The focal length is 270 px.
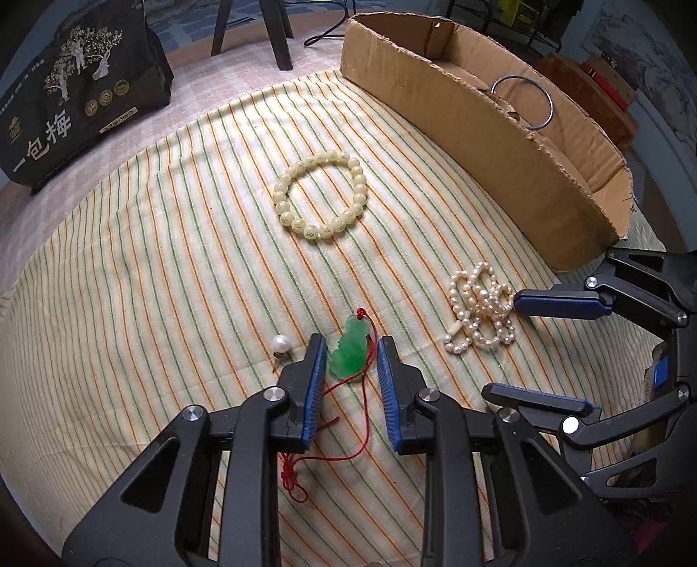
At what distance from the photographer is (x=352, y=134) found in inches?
6.77

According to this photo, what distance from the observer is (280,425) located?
69 mm

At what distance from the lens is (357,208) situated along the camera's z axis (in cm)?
14.6

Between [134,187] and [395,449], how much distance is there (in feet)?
0.71

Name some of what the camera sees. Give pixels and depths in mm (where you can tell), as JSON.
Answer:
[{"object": "single pearl earring", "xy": [280, 343], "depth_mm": 119}, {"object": "striped cloth", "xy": [153, 262], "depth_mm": 126}, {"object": "black snack bag", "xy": [83, 87]}, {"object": "red cord", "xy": [367, 420]}, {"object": "pale bead bracelet", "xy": [321, 195]}, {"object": "green jade pendant", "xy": [347, 354], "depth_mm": 120}]

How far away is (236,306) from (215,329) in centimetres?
1.6

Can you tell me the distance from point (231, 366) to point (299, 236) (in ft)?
0.24

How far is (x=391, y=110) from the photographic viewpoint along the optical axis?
187 mm

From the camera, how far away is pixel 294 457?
0.10 meters

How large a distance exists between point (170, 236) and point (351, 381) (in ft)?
0.43

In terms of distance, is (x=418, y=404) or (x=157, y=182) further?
(x=157, y=182)

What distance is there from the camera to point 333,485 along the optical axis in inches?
3.91

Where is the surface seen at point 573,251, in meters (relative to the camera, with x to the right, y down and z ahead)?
(0.141, -0.015, 0.125)

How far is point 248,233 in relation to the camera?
13.8 cm

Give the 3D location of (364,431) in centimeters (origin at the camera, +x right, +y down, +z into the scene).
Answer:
(0.7, 7.2, 11.0)

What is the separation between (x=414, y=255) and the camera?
14.2 cm

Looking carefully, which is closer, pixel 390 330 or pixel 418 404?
pixel 418 404

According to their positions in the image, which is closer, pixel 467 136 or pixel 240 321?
pixel 240 321
